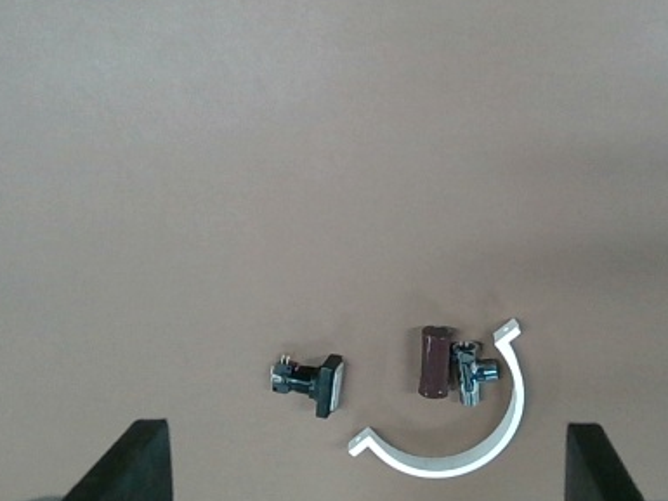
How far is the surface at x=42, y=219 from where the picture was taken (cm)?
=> 64.1 centimeters
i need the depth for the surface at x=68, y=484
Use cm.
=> 70.2 centimeters
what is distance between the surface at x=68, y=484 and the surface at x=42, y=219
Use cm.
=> 26.4 centimeters
